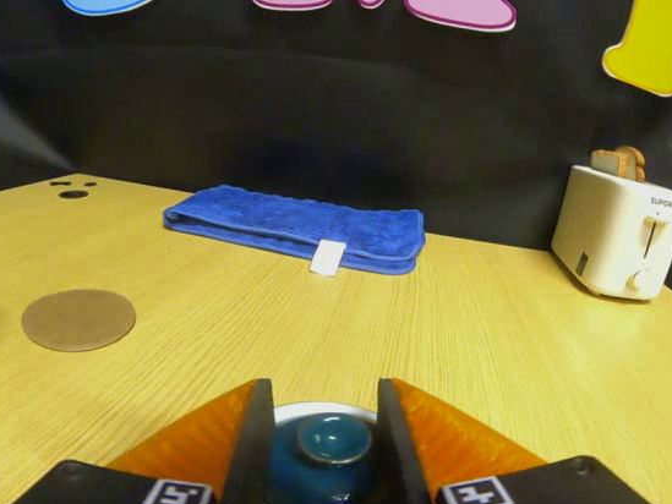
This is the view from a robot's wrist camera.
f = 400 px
<question>Estimate the camera's range to the point at (23,378). Reply in plain English.</question>
<answer>Maybe 183 millimeters.</answer>
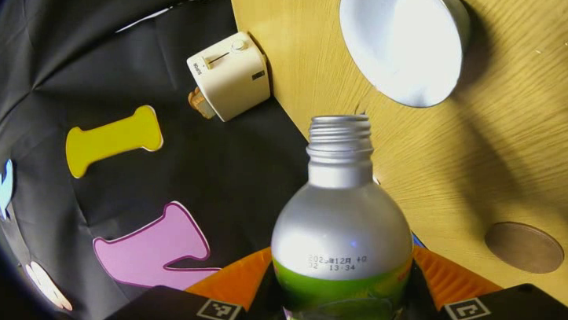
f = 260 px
<question>Estimate the camera's range to the point at (334,222). Reply in plain English.</question>
<answer>Maybe 82 millimeters.</answer>
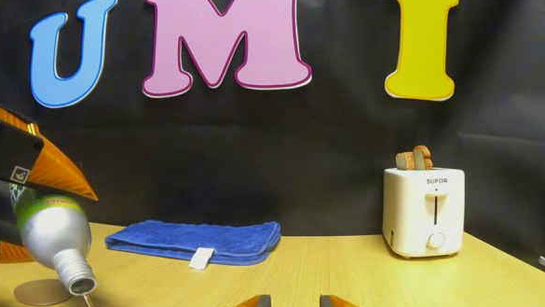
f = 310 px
<question>Estimate the camera's range to the folded blue cloth near (195,239). Reply in plain English.</question>
<answer>Maybe 599 millimeters.</answer>
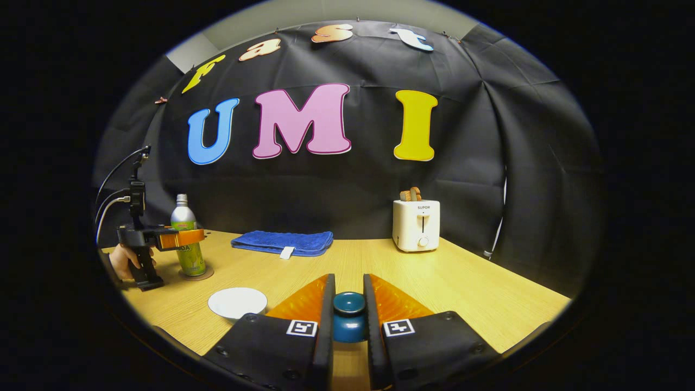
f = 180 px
<question>Estimate the camera's range to the folded blue towel near (282,241). Reply in plain English.</question>
<answer>Maybe 591 millimeters.</answer>
